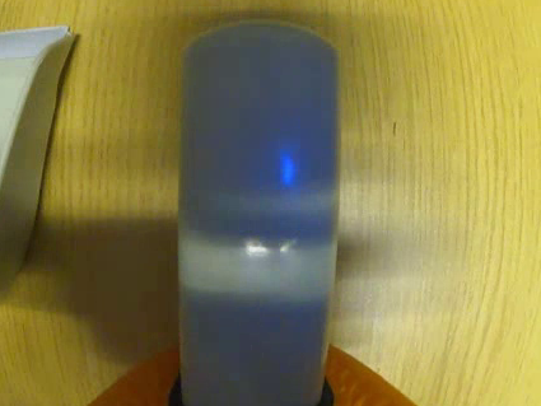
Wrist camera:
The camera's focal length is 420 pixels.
> Say which is more distant from the camera: the surface at column 275, row 121 or the surface at column 171, row 71.
surface at column 171, row 71
> depth from camera for the surface at column 280, row 15
Report lengths in cm. Roughly is fine.
14
> Do you think the surface at column 252, row 102 or the desktop at column 507, row 103 is closer to the camera?
surface at column 252, row 102
